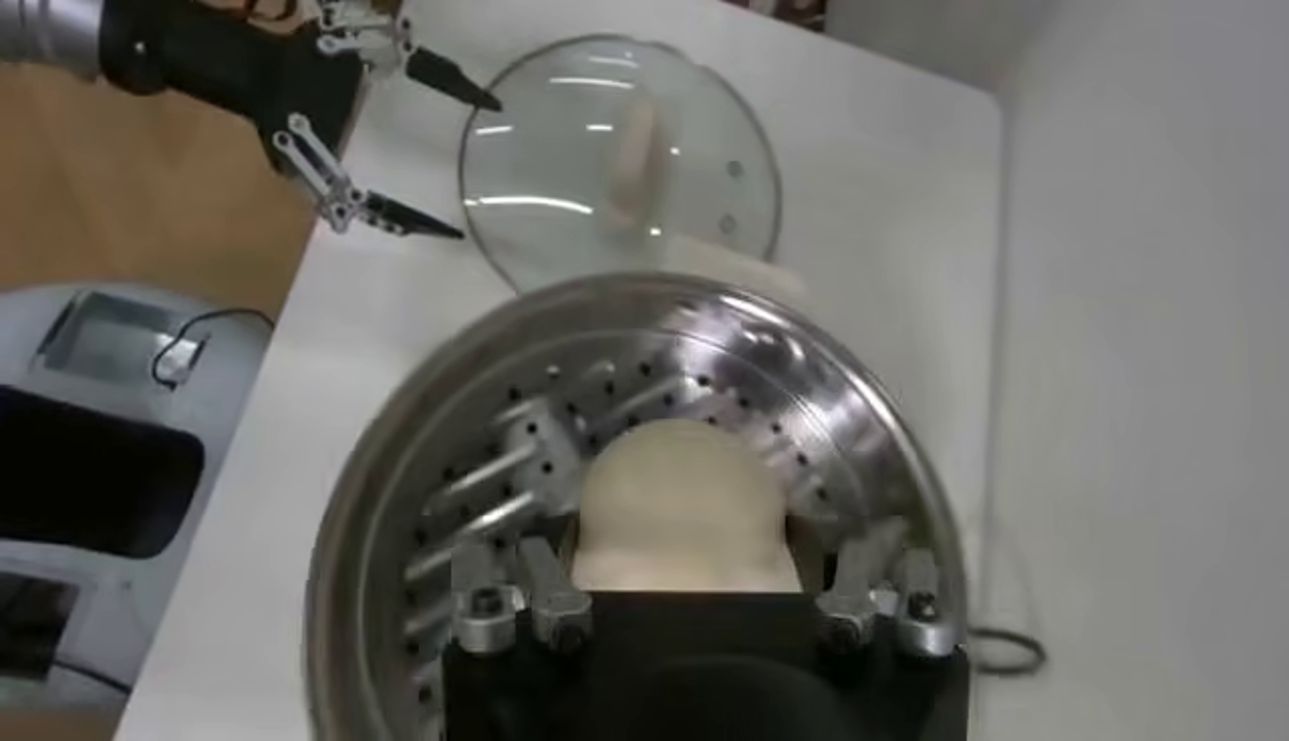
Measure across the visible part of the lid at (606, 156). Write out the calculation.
Physical size: about 27.7 cm
Endpoints: (459, 176), (765, 136)
Size in pixels = sqrt((765 - 459)^2 + (176 - 136)^2) = 309 px
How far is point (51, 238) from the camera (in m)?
1.204
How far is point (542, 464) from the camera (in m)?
0.358
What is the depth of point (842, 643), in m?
0.144
